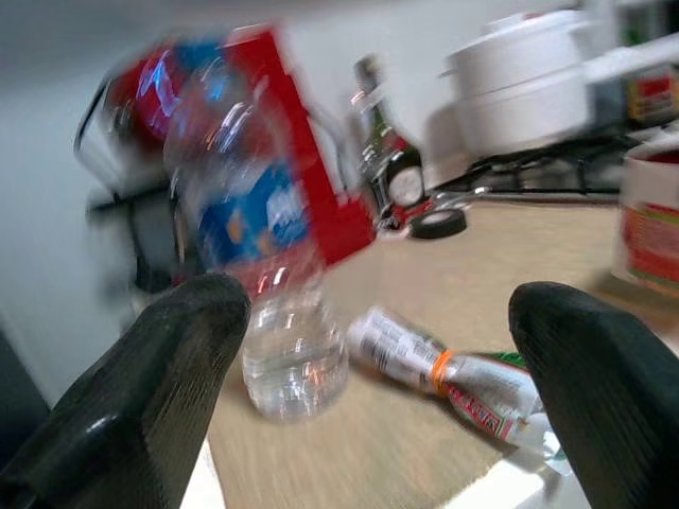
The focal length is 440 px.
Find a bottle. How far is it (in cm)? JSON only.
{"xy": [241, 196], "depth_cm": 21.8}
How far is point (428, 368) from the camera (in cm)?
22.8
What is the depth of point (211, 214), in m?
0.22
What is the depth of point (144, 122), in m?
0.42
